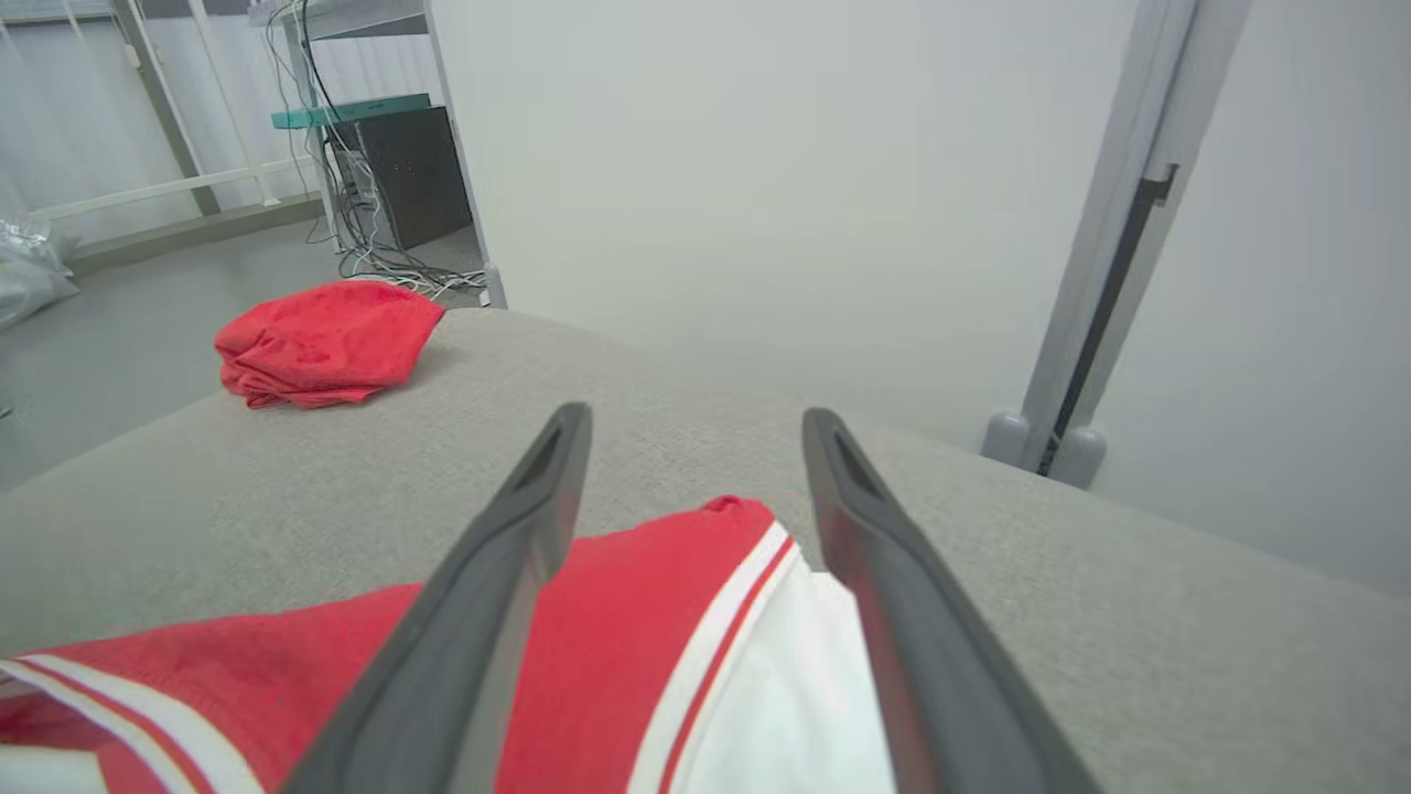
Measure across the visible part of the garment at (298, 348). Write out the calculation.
Real size ≈ 17.4 cm
Opposite edges: (222, 358), (431, 331)
Size in pixels = √((431 − 222)² + (358 − 331)²) = 211 px
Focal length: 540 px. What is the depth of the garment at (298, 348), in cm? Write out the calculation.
Depth = focal length × real size / size in pixels = 540 × 17.4 / 211 = 44.5 cm
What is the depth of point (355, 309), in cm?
45.1
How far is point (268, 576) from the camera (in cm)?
26.4
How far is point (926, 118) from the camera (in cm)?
50.0
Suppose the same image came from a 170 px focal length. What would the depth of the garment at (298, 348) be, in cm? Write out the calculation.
Depth = focal length × real size / size in pixels = 170 × 17.4 / 211 = 14.0 cm
